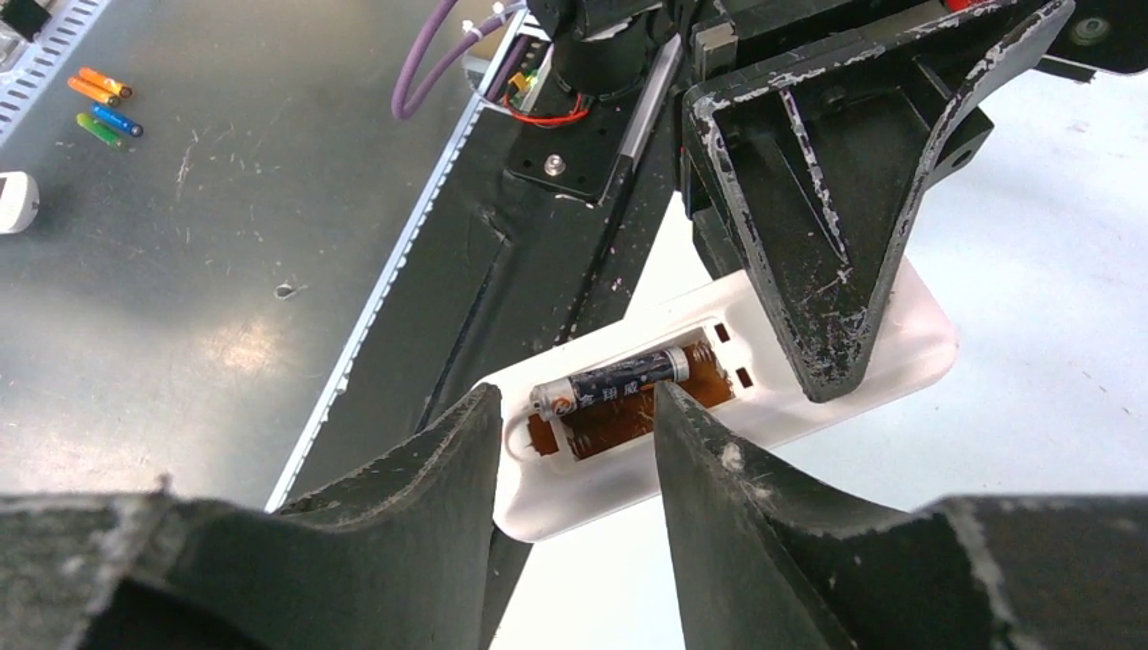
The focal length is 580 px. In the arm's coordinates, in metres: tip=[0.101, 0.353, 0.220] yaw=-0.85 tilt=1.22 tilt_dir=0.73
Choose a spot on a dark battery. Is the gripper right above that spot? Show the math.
Dark battery: at (604, 385)
Spot straight below the gripper: (577, 398)
Error right in the picture ≈ 0.007 m
Error up in the picture ≈ 0.003 m
Picture right, in the arm's axes = (cos(yaw), sin(yaw)) = (cos(-0.85), sin(-0.85)) = (0.660, -0.751)
Picture up, in the arm's axes = (-sin(yaw), cos(yaw)) = (0.751, 0.660)
Move = error right · picture right + error up · picture up = 0.007 · (0.660, -0.751) + 0.003 · (0.751, 0.660) = (0.007, -0.003) m
Goal = tip + move = (0.101, 0.353) + (0.007, -0.003) = (0.108, 0.350) m
Length of the move = √(0.007² + (-0.003)²) = 0.008 m
Lined up (within 0.02 m)? 0.008 < 0.02, so yes
